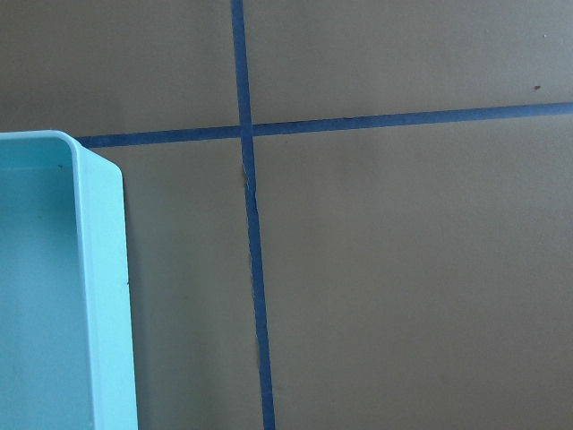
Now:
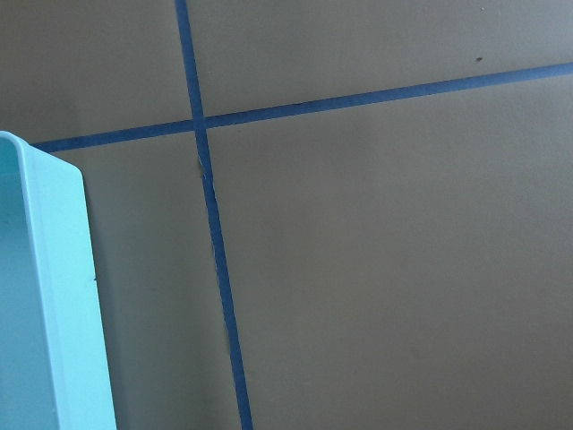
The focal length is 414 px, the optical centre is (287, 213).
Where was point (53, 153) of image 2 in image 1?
[96, 150]
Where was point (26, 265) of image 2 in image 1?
[57, 263]
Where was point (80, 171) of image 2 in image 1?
[120, 170]
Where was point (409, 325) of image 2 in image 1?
[443, 353]
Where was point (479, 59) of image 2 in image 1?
[537, 87]
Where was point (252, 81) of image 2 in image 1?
[303, 91]
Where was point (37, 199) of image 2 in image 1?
[87, 203]
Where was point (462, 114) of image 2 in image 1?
[515, 142]
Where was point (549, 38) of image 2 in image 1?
out of view
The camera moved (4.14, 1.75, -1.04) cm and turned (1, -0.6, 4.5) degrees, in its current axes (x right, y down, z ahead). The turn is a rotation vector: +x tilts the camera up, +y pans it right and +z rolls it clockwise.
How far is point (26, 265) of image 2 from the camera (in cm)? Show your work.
In image 1: (57, 263)
Lens distortion: small
Without the rotation = (57, 263) rotated by (-1, 0.6, -4.5) degrees = (67, 288)
Parallax in x = 67 − 26 = 41 px
Pixels from centre = 67 − 287 = -220 px
Depth = (focal length × move right − pixels from centre × move ahead) / parallax = (414 × 4.14 − (-220) × (-1.04)) / 41 = (1713.96 − 228.8) / 41 = 1485.16 / 41 = 36.2 cm
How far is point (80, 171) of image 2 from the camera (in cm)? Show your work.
In image 1: (120, 170)
Lens distortion: small
Without the rotation = (120, 170) rotated by (-1, 0.6, -4.5) degrees = (123, 190)
Parallax in x = 123 − 80 = 43 px
Pixels from centre = 123 − 287 = -164 px
Depth = (focal length × move right − pixels from centre × move ahead) / parallax = (414 × 4.14 − (-164) × (-1.04)) / 43 = (1713.96 − 170.56) / 43 = 1543.4 / 43 = 35.9 cm
